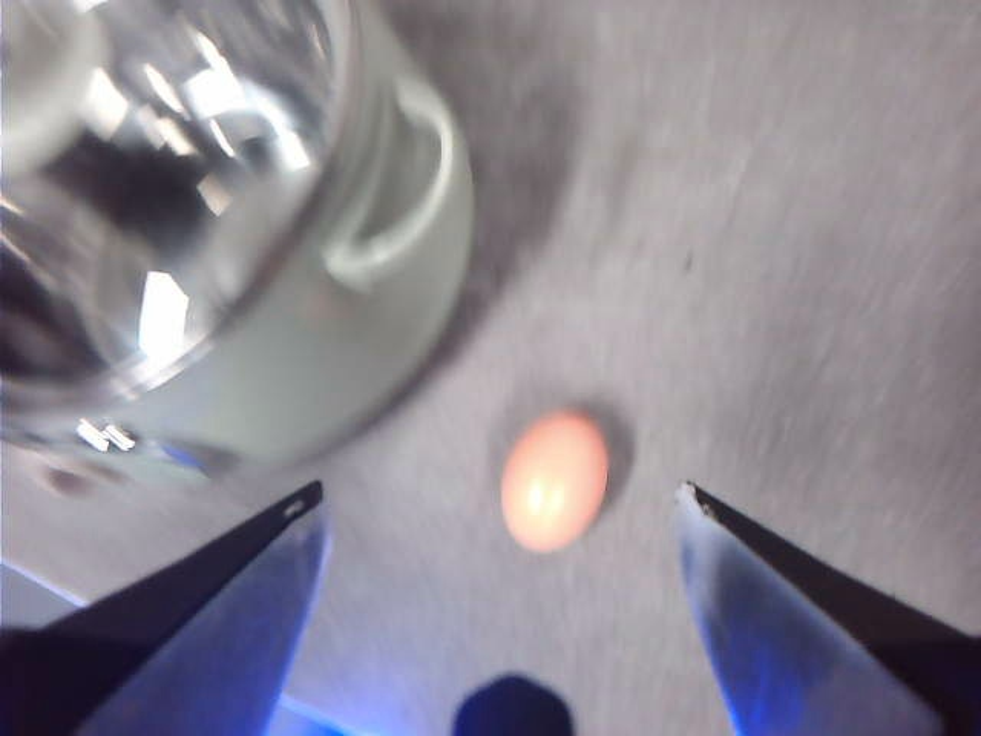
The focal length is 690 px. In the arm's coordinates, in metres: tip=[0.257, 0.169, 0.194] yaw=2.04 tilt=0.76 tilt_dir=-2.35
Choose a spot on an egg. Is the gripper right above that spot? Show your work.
Egg: pixel (554, 480)
Where the gripper would land: (620, 562)
Offset right in the picture ~ -0.021 m
Offset up in the picture ~ 0.031 m
Picture right, in the arm's axes = (cos(yaw), sin(yaw)) = (cos(2.04), sin(2.04)) = (-0.452, 0.892)
Picture up, in the arm's axes = (-sin(yaw), cos(yaw)) = (-0.892, -0.452)
Move = offset right * picture right + offset up * picture up = -0.021 * (-0.452, 0.892) + 0.031 * (-0.892, -0.452) = (-0.018, -0.033) m
Goal = tip + move = (0.257, 0.169) + (-0.018, -0.033) = (0.239, 0.136) m
Distance to move = sqrt((-0.018)**2 + (-0.033)**2) = 0.038 m
Lined up (within 0.02 m)? 0.038 >= 0.02, so no
